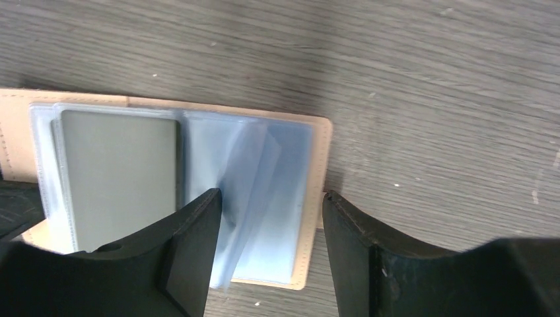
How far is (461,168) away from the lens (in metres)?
0.150

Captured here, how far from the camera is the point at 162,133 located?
135 mm

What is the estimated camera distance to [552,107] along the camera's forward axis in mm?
140

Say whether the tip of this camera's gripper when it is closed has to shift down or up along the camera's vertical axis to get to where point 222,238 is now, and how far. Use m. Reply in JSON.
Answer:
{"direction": "down", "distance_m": 0.025}

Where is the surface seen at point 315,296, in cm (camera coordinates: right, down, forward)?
(2.4, 8.4, 17.7)

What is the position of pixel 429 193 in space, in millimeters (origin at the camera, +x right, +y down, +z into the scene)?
(83, 17, 155)

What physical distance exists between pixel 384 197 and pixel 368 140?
0.110 feet

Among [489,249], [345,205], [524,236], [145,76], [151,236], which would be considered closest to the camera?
[489,249]

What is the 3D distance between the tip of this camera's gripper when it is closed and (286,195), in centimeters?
1.0

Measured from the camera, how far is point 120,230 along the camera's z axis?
150 mm

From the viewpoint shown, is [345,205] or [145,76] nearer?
[345,205]

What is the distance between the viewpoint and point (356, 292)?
89mm

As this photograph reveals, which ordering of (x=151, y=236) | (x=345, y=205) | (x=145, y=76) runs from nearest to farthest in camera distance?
(x=151, y=236) → (x=345, y=205) → (x=145, y=76)

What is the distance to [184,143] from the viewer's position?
143mm

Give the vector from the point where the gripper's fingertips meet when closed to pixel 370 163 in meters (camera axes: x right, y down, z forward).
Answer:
(0.053, -0.017, 0.000)

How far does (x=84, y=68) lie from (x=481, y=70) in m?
0.191

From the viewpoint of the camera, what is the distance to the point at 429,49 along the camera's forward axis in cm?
13.2

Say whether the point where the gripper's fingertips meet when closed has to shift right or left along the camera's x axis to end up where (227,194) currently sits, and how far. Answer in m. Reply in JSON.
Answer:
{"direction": "left", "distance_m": 0.023}

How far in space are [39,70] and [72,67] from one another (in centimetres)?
1.7

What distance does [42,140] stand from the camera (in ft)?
0.449

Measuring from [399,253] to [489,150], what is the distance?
11.8 centimetres

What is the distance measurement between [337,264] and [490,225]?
0.107m

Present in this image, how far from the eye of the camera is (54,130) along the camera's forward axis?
0.441 ft

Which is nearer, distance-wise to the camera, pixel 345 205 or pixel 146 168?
pixel 345 205

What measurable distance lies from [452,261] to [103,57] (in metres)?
0.157

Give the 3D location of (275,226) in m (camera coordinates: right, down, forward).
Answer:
(-0.001, 0.036, 0.161)

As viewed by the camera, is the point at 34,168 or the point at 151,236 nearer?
the point at 151,236
